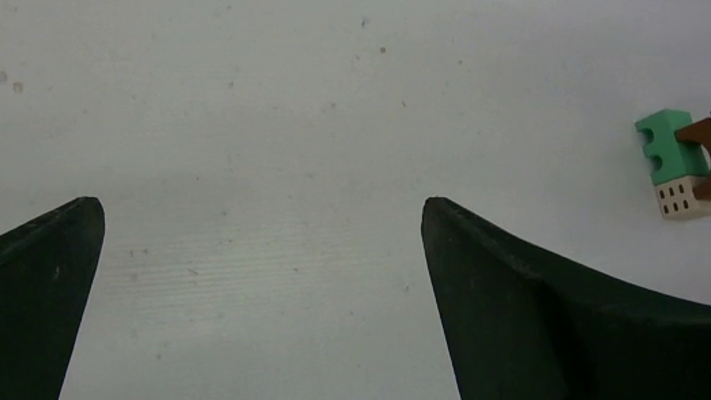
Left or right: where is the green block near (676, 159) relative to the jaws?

right

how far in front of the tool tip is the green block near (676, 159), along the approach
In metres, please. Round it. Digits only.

0.20

